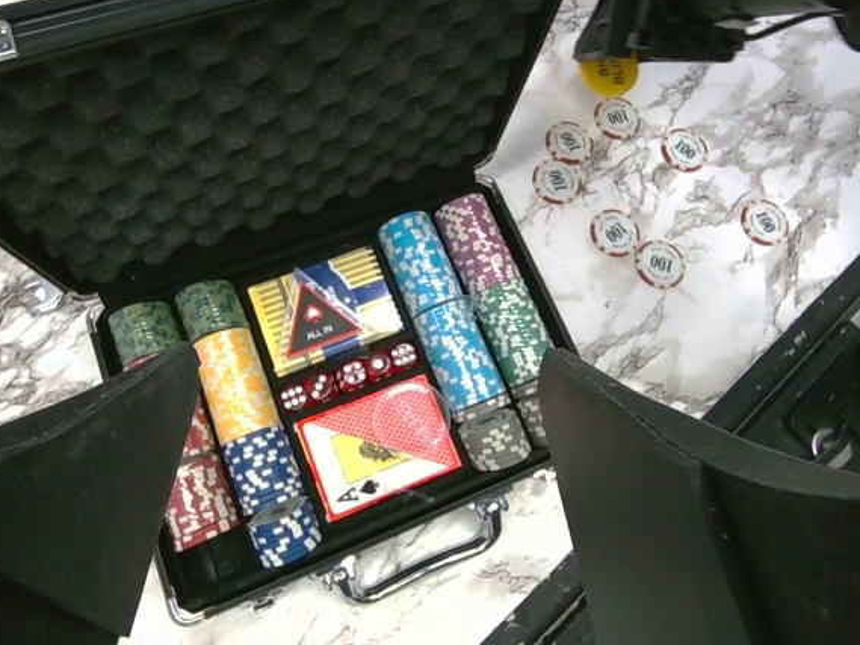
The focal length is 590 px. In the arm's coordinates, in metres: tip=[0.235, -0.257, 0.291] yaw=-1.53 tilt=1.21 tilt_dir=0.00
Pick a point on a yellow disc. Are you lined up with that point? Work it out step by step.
Yellow disc: at (611, 77)
Going straight down, the gripper lands at: (347, 444)
Gap right in the image ≈ 0.200 m
Gap up in the image ≈ 0.278 m
Image right, in the arm's axes = (cos(yaw), sin(yaw)) = (cos(-1.53), sin(-1.53)) = (0.041, -0.999)
Image up, in the arm's axes = (-sin(yaw), cos(yaw)) = (0.999, 0.041)
Move = gap right × image right + gap up × image up = 0.200 × (0.041, -0.999) + 0.278 × (0.999, 0.041) = (0.286, -0.188) m
Target = tip + move = (0.235, -0.257) + (0.286, -0.188) = (0.521, -0.445) m
Distance to move = √(0.286² + (-0.188)²) = 0.342 m
Lined up (within 0.02 m)? 0.342 ≥ 0.02, so no
